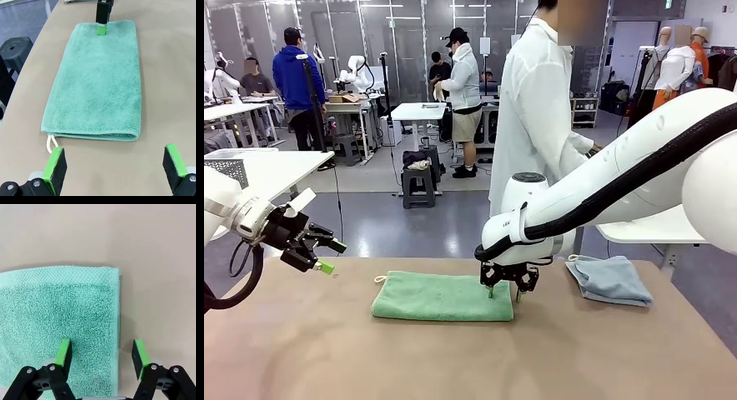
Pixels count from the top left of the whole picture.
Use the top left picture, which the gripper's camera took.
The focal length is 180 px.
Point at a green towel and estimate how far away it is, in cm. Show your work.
Pixel: (97, 83)
Endpoints: (54, 81), (141, 81)
Size in pixels = 141 - 54 = 87 px
Actual size ≈ 18.2 cm
Depth = focal length * actual size / size in pixels = 180 * 18.2 / 87 = 37.7 cm
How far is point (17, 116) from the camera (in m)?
0.324
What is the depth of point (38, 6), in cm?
239.2
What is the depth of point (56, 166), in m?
0.108
